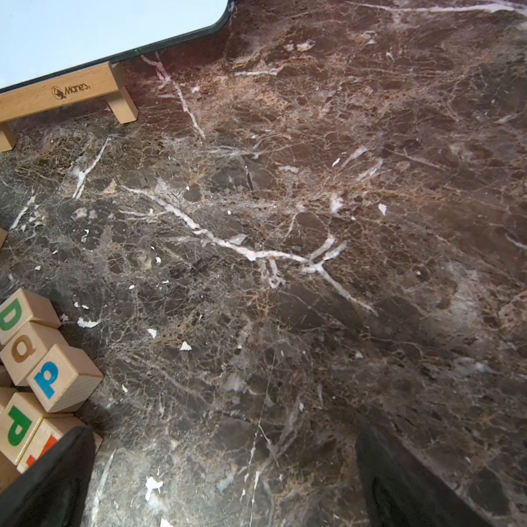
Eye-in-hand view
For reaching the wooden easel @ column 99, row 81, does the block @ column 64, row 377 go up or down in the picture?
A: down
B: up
B
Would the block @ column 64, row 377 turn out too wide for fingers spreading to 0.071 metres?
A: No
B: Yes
A
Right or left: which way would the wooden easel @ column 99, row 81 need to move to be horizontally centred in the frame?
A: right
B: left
A
